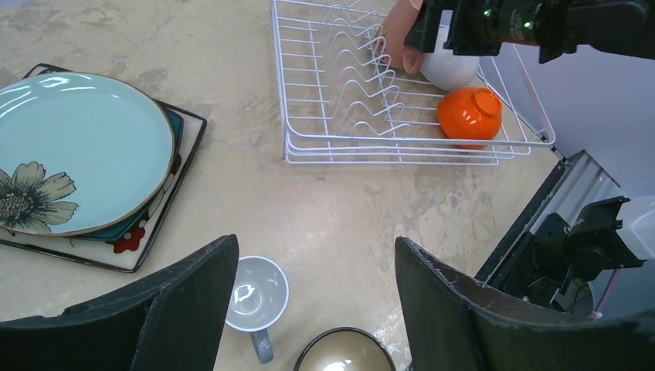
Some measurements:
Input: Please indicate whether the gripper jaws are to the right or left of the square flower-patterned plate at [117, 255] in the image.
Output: right
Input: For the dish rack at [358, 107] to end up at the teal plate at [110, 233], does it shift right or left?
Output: left
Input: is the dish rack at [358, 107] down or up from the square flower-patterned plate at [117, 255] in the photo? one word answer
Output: up
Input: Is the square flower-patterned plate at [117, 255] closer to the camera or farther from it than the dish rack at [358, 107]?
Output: closer
